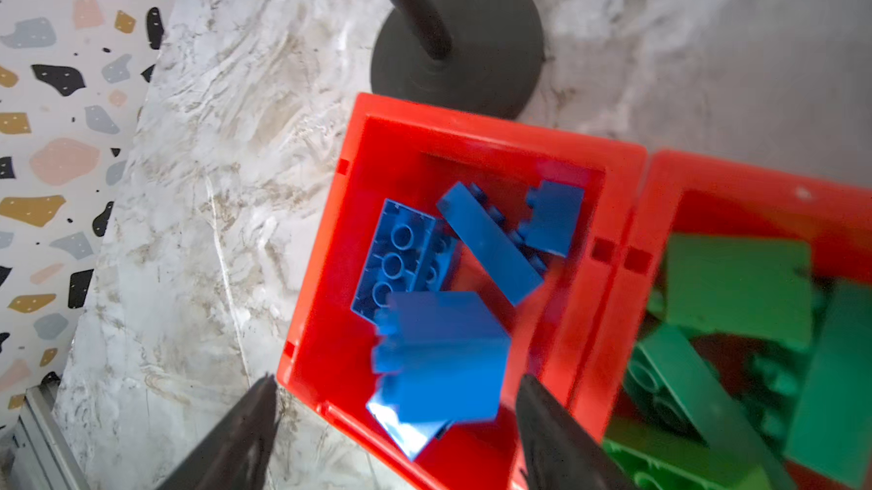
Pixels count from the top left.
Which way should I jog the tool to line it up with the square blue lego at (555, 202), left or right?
Right
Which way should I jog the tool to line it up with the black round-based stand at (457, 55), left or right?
Right
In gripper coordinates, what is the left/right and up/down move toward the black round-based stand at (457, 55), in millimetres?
Right 40 mm; up 74 mm
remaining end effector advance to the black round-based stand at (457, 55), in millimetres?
156 mm
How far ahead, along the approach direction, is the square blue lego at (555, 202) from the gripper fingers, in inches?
3.1 in
